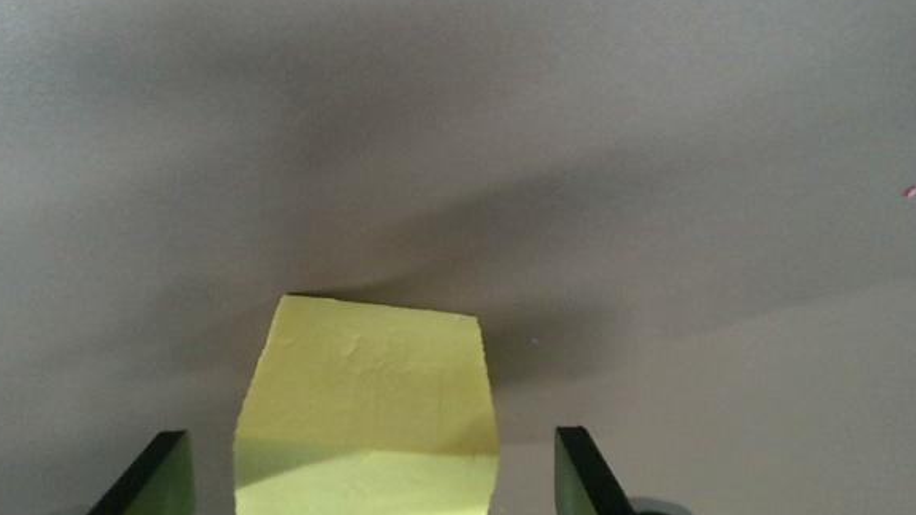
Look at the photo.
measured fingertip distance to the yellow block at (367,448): 34 millimeters
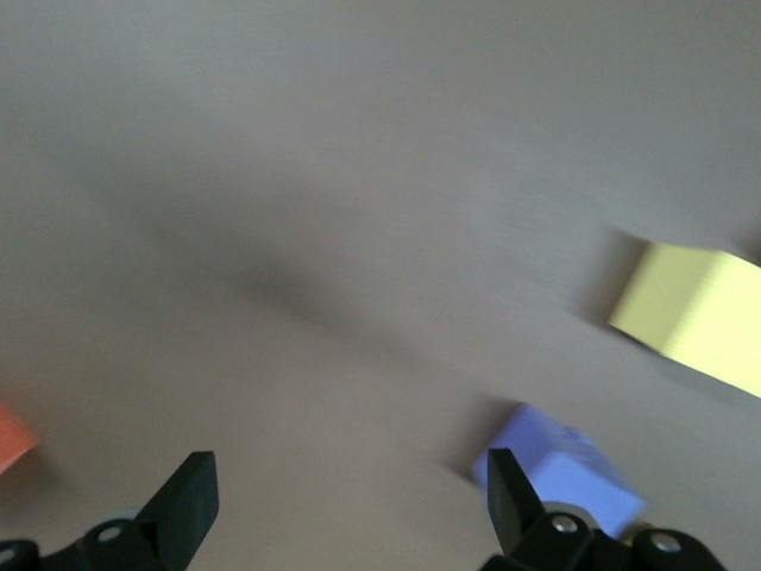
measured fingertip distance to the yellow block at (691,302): 197 millimeters
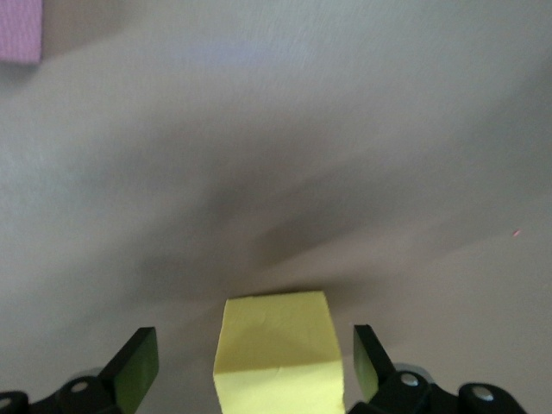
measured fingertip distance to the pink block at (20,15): 183 millimeters
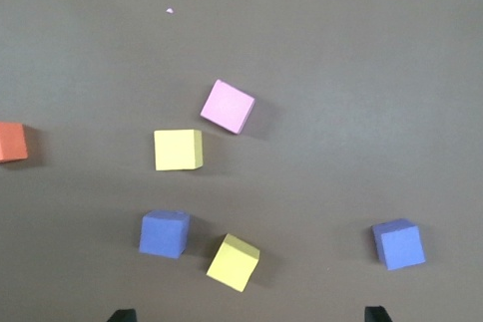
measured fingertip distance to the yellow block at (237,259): 445 millimeters
